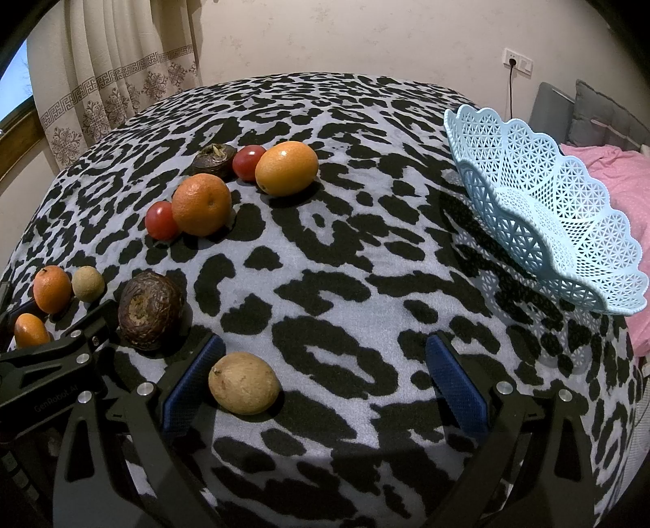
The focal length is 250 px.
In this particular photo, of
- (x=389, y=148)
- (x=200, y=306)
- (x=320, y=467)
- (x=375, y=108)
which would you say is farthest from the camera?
(x=375, y=108)

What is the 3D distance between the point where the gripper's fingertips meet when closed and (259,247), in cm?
6.2

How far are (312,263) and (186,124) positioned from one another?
278 millimetres

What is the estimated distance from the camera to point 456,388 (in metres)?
0.075

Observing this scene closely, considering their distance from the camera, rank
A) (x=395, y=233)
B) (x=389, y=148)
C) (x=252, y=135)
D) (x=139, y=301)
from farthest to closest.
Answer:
1. (x=252, y=135)
2. (x=389, y=148)
3. (x=395, y=233)
4. (x=139, y=301)

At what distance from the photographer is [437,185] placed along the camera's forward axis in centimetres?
17.5

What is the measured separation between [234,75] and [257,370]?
1315 millimetres

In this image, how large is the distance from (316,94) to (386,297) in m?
0.320

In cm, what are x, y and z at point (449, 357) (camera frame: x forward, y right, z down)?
(8.5, 5.0, 3.6)

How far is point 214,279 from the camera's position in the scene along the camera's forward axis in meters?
0.129

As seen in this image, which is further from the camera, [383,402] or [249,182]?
[249,182]

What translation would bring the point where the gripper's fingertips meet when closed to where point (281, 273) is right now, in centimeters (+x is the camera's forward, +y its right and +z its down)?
(0.2, -2.2, -3.3)

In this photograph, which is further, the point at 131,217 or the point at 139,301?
the point at 131,217

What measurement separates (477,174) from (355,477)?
0.471 ft

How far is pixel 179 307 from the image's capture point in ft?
0.350

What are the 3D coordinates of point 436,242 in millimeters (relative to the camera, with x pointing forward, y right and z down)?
(142, 70, -15)

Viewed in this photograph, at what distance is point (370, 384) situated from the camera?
98 millimetres

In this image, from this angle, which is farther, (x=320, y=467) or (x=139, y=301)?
(x=139, y=301)

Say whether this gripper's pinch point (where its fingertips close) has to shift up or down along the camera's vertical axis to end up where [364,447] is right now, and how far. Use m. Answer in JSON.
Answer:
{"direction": "down", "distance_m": 0.036}

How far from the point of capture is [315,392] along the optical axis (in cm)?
9.7

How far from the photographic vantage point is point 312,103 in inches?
10.64

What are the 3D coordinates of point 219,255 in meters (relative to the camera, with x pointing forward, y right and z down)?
(0.139, -0.061, -0.006)

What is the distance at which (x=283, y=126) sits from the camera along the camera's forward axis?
23.1 centimetres

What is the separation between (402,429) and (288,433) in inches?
1.86

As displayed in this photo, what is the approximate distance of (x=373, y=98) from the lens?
29.3 centimetres

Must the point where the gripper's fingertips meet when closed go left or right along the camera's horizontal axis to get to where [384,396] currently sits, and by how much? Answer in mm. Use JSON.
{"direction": "right", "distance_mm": 26}

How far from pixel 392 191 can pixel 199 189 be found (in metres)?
0.128
